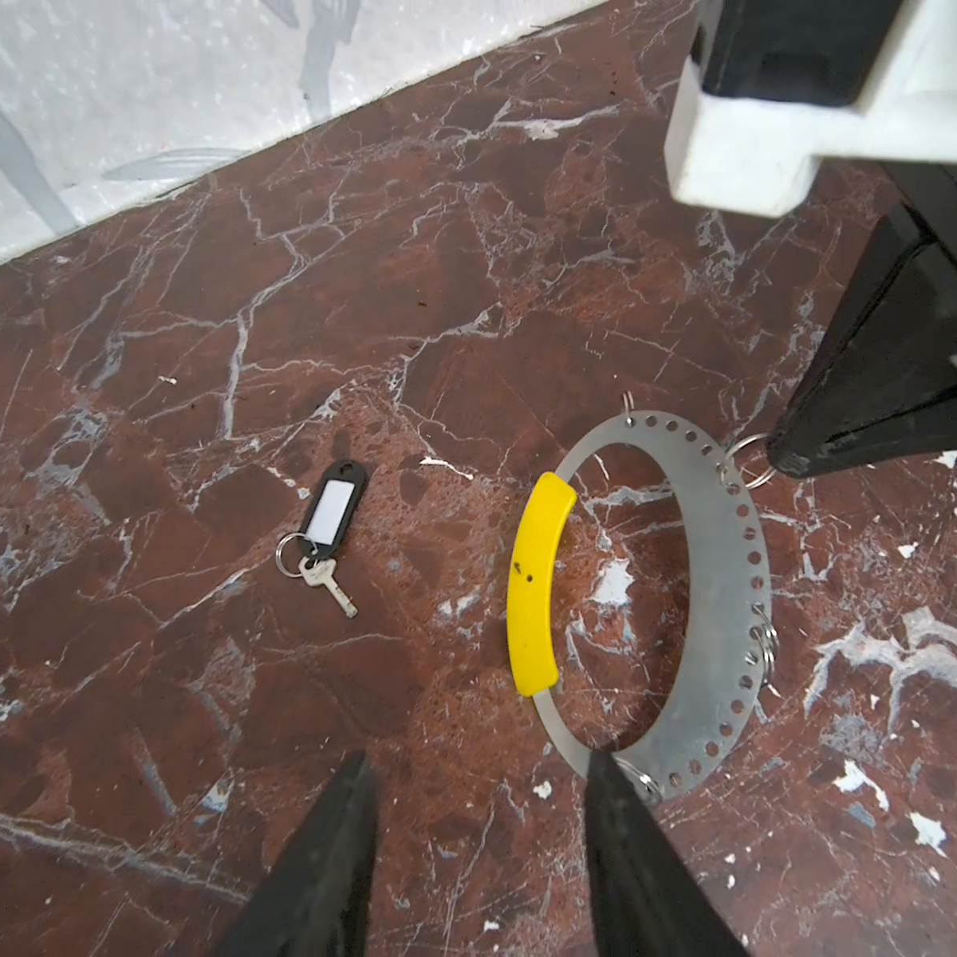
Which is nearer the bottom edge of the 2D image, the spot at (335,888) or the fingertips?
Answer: the spot at (335,888)
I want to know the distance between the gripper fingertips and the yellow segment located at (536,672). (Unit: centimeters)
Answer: 11.9
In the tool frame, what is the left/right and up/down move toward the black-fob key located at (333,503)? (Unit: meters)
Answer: left: 0.065 and down: 0.035
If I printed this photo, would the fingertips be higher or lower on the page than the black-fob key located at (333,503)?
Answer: lower
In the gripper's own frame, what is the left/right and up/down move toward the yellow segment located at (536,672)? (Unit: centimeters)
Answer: right: 2.5 and down: 6.9
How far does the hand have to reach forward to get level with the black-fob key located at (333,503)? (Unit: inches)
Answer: 6.2
